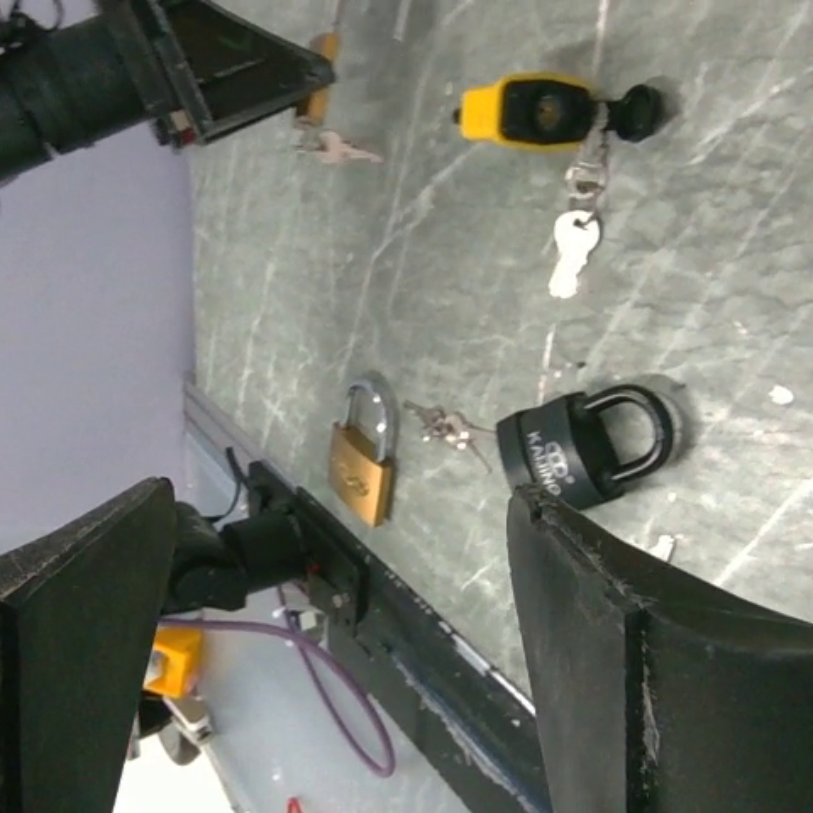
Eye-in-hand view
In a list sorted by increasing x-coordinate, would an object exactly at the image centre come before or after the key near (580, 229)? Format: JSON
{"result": "before"}
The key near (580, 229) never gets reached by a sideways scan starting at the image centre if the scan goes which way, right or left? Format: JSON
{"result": "left"}
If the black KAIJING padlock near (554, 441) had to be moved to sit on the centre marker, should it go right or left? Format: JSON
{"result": "left"}
